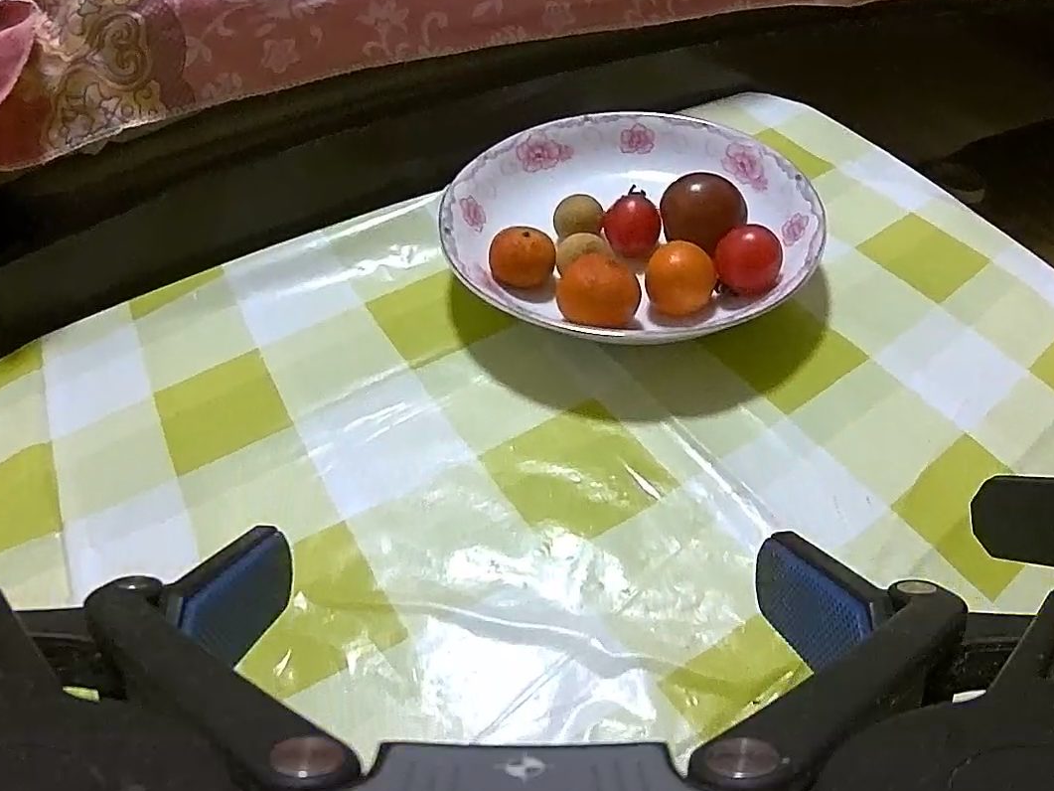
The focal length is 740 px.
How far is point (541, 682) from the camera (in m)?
0.21
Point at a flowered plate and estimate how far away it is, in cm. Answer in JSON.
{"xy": [519, 179], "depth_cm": 38.0}
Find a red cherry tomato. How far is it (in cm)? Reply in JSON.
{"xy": [751, 251], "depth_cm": 29.9}
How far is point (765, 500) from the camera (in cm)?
25.1
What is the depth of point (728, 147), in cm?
37.1
